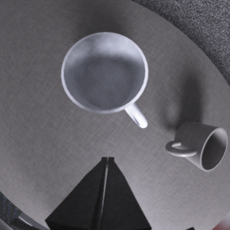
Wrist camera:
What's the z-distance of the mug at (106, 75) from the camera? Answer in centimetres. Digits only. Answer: 17.9
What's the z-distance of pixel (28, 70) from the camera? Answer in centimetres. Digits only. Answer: 17.6
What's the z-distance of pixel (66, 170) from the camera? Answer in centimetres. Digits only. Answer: 19.3
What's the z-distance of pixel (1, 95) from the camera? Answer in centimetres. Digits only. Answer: 17.6
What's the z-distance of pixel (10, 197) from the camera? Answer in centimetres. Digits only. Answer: 19.8
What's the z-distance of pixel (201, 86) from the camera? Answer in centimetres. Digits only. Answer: 19.0
